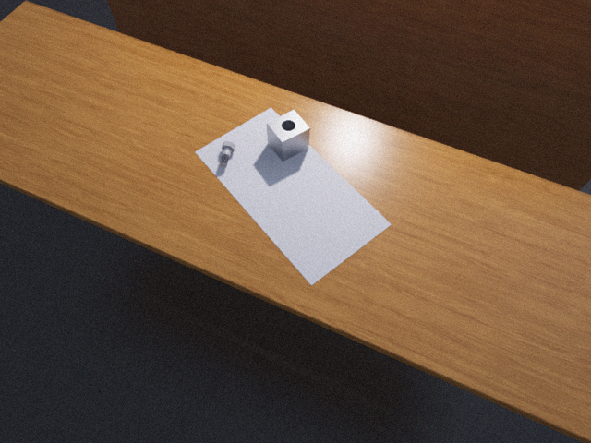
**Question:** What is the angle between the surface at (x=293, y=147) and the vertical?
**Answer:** Around 0°

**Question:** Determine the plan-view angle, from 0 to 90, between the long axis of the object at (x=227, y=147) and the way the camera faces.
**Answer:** Around 9°

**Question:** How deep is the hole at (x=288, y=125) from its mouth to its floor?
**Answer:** Around 2.8 cm

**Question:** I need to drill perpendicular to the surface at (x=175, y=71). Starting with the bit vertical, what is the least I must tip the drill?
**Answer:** Around 0°

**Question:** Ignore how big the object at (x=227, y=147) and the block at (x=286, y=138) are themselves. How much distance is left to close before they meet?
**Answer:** Around 8.3 cm

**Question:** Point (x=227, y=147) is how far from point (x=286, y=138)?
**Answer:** Around 16.0 cm

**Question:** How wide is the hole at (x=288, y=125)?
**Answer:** Around 3.6 cm

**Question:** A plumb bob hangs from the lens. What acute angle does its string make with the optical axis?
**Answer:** Around 29°

